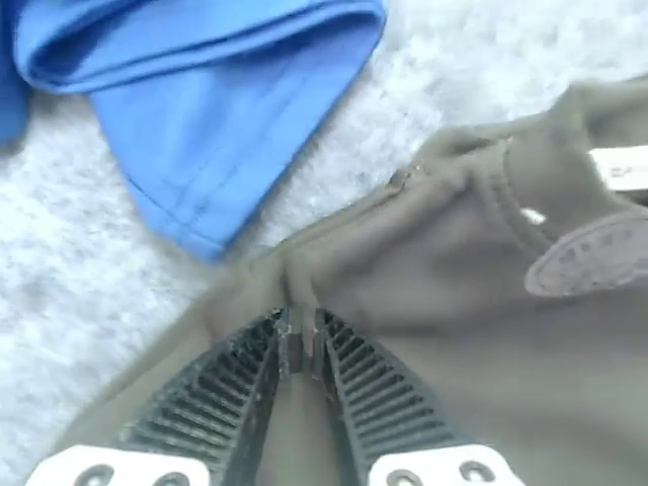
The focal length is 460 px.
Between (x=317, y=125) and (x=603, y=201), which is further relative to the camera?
(x=317, y=125)

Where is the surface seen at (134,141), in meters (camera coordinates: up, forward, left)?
(0.028, 0.123, 0.054)

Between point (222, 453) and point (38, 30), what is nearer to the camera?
point (222, 453)

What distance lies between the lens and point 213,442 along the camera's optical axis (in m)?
0.082

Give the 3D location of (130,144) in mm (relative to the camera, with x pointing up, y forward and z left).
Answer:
(27, 123, 55)

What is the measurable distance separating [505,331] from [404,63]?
84mm

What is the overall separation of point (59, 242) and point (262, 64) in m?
0.080

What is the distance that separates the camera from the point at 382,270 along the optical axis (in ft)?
0.414

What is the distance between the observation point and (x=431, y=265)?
0.123 metres

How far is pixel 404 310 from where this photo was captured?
0.130 meters

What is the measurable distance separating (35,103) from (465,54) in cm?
12.6

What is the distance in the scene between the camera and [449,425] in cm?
8.6

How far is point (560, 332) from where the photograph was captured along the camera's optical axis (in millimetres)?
132

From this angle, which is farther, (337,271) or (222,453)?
(337,271)

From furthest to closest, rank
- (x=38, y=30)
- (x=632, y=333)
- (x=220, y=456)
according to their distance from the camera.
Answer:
(x=632, y=333) > (x=38, y=30) > (x=220, y=456)

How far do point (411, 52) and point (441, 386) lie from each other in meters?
0.101

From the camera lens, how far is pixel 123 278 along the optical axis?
138 mm

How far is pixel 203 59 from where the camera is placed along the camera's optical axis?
120mm

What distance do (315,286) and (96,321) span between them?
68 millimetres

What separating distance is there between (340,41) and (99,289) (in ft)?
0.331

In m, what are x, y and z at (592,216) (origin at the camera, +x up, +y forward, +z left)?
(0.006, 0.100, -0.057)

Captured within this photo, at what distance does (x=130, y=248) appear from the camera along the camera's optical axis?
0.452ft

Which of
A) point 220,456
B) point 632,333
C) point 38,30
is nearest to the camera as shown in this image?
point 220,456
